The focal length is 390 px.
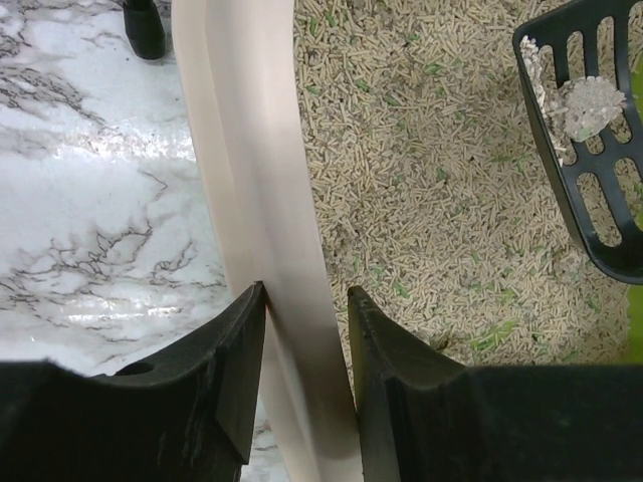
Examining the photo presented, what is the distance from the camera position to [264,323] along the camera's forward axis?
0.14 meters

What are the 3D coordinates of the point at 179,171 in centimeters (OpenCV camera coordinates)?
(-8.4, -4.3, 22.8)

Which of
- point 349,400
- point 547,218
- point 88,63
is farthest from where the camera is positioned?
point 547,218

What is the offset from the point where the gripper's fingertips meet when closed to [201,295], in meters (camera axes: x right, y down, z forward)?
(-0.069, 0.012, 0.092)

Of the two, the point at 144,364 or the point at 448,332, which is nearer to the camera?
the point at 144,364

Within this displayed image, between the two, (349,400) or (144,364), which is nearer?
(144,364)

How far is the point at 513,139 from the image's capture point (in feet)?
0.80

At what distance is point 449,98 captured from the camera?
0.763 feet

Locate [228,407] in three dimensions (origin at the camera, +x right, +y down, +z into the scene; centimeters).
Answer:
(-2.1, 3.5, 8.6)

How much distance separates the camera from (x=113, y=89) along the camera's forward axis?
215mm

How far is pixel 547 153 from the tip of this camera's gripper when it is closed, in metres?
0.12

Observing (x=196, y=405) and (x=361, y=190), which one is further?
(x=361, y=190)

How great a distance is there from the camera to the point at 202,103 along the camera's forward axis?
13.9 centimetres

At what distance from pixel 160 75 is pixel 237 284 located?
0.14m

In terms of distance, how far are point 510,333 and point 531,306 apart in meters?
0.02

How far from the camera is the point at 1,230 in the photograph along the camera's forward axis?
0.22 meters

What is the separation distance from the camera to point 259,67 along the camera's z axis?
0.319 feet

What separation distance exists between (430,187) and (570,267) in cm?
11.9

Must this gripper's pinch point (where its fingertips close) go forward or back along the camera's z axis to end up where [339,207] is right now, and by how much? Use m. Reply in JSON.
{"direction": "forward", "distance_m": 0.084}

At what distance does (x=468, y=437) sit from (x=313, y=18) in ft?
0.71

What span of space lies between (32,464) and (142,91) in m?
0.23

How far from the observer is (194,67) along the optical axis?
134 millimetres

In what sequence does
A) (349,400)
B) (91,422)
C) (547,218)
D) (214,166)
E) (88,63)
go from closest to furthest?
(91,422)
(349,400)
(214,166)
(88,63)
(547,218)

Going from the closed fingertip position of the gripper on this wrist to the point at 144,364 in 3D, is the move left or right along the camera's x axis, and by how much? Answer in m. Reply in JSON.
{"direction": "left", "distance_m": 0.030}

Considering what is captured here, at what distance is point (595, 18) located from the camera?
154 millimetres

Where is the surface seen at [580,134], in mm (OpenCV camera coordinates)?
(107, -47, 163)

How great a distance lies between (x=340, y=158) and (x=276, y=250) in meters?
0.13
